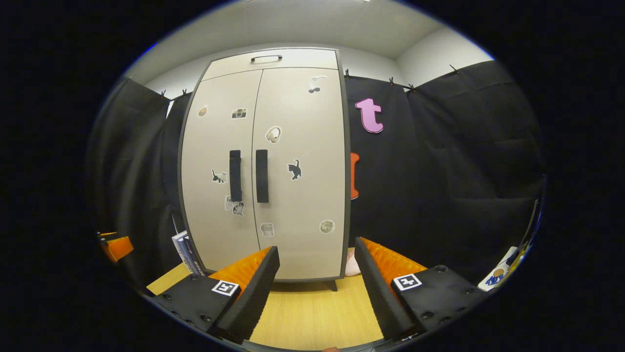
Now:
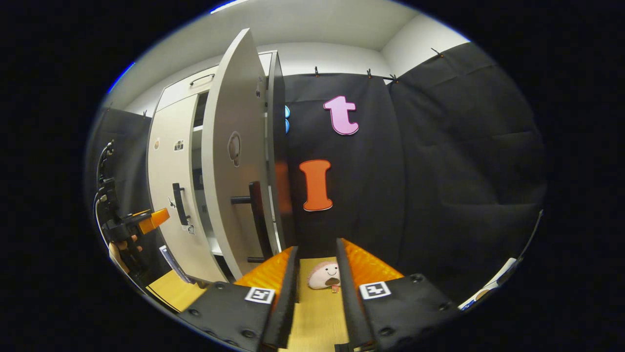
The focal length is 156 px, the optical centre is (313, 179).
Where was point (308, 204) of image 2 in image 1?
hidden
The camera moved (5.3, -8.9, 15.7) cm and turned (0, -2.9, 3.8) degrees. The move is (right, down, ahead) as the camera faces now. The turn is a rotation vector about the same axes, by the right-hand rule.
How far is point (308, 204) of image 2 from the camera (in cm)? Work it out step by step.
Same point in image 1: hidden, so can't triangulate
Depth ~ 84.5 cm
